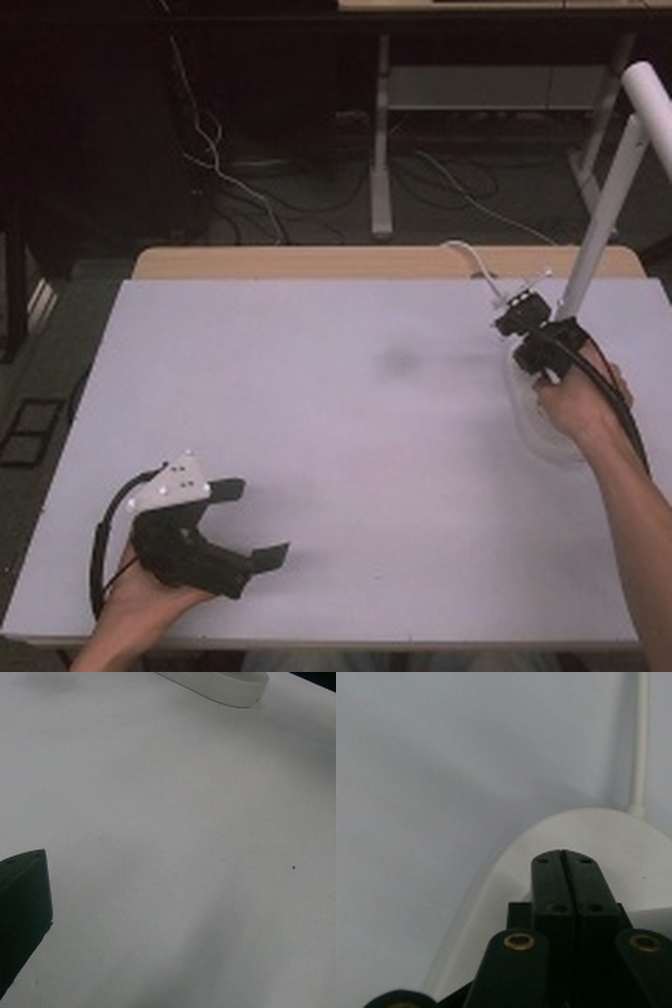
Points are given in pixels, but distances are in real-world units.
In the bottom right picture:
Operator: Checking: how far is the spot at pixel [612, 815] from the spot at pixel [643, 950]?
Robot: roughly 8.5 cm
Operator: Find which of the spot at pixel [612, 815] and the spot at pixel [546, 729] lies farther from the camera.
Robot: the spot at pixel [546, 729]
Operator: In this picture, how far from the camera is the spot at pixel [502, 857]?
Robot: roughly 12.5 cm
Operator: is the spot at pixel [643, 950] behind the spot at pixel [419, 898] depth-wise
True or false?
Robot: false
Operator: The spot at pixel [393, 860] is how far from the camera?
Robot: roughly 14.2 cm
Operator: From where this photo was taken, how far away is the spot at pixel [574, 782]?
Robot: roughly 17.3 cm
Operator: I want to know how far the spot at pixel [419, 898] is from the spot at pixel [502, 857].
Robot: roughly 3.8 cm
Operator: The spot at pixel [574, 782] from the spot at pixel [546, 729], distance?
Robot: roughly 2.8 cm
